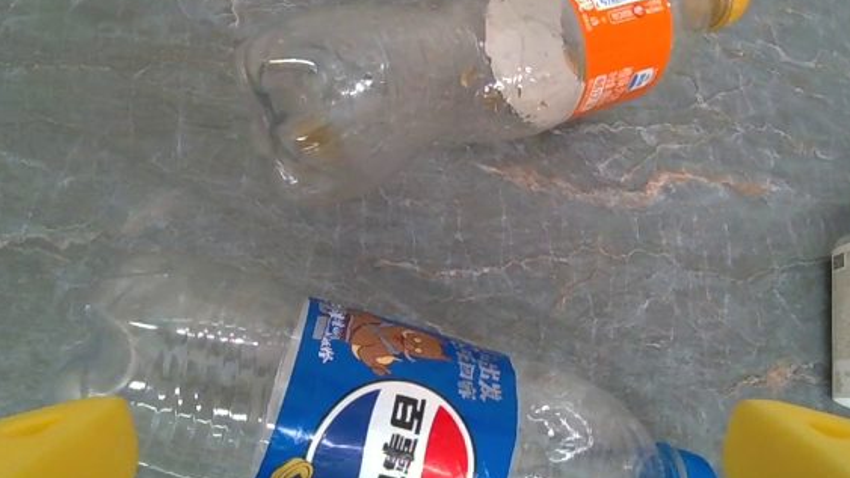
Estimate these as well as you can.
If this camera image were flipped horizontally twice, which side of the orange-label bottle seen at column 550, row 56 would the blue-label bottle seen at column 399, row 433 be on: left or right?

left

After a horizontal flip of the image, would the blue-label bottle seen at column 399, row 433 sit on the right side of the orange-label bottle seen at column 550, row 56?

yes

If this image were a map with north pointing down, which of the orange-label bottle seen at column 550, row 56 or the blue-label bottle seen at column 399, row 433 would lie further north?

the blue-label bottle

